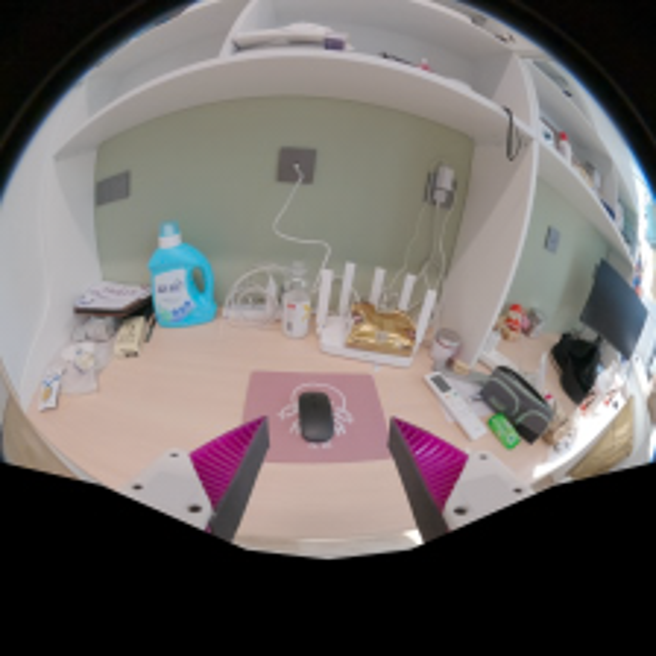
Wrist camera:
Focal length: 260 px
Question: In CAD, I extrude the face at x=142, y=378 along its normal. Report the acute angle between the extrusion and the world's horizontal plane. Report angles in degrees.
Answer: about 90 deg

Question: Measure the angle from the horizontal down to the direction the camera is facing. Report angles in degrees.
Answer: about 34 deg

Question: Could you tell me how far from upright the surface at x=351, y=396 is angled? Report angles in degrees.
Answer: about 89 deg

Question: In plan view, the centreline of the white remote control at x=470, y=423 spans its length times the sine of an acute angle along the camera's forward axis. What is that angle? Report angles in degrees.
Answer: about 68 deg

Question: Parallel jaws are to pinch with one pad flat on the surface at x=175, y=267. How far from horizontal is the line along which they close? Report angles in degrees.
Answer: about 5 deg

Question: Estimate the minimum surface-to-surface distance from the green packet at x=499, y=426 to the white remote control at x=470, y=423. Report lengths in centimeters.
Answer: about 2.3 centimeters

